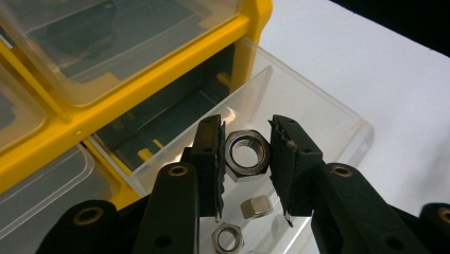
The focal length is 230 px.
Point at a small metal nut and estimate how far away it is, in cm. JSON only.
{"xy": [225, 228], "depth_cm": 15.9}
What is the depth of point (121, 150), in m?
0.21
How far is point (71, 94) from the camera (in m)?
0.10
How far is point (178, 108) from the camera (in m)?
0.23
